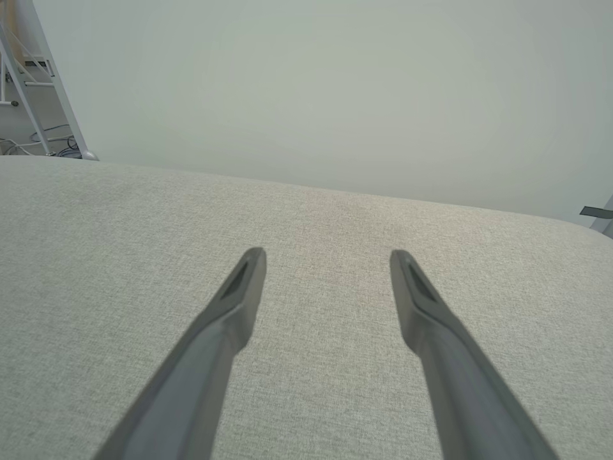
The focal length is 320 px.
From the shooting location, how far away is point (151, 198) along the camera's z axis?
40.4 centimetres

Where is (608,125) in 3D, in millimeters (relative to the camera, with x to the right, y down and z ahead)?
(516, -178, 497)

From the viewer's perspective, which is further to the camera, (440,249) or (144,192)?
(144,192)

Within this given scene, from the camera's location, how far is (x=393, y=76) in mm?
535

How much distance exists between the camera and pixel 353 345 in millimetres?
244

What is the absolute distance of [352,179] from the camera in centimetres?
67.3

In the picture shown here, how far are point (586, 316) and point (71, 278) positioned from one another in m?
0.480

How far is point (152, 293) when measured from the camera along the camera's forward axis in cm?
27.7

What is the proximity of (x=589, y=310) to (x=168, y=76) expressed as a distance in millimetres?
756

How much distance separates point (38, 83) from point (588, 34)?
9.910 ft

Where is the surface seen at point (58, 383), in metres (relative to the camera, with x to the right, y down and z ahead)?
(-0.172, 0.107, 0.216)

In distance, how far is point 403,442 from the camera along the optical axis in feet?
0.639

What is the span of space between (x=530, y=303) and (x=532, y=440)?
11.68 inches

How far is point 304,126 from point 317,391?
52.0cm

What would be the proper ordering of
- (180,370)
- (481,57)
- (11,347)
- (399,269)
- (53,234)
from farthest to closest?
1. (481,57)
2. (53,234)
3. (11,347)
4. (399,269)
5. (180,370)

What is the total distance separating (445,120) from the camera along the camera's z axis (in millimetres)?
557

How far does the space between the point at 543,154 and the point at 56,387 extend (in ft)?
2.414

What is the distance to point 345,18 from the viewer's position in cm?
49.9

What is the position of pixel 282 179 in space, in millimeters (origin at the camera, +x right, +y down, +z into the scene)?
(-53, -114, 714)

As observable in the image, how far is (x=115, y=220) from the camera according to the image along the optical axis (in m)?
0.359

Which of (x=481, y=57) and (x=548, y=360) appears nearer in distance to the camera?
(x=548, y=360)

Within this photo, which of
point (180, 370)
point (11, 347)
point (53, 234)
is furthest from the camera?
point (53, 234)
